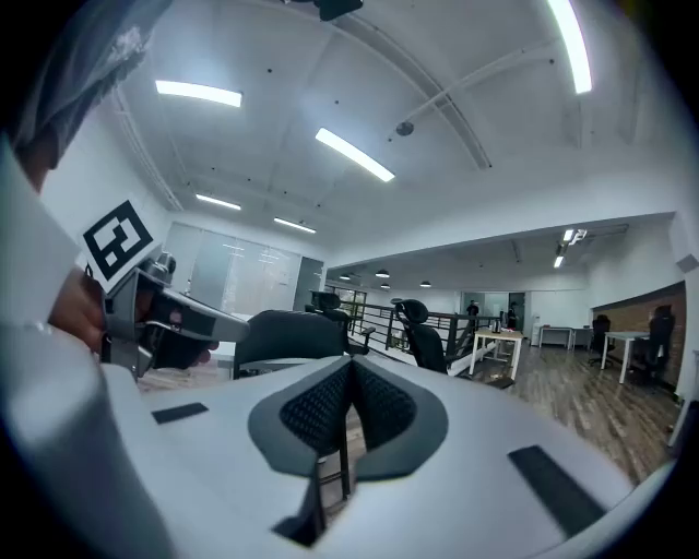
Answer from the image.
Give me the range from the camera to the spot at column 238, row 339. Measure in centimeters. Tell me briefly.

I'd say 14.9 centimeters.

Find the distance between the spot at column 277, row 351 and the spot at column 326, row 308. Measure in centimeters. Tell me briefly.

Straight line: 87.6 centimeters.

Need depth of the spot at column 326, row 308 from the camera. Measure in centimeters. Tell me briefly.

Estimated at 146.5 centimeters.

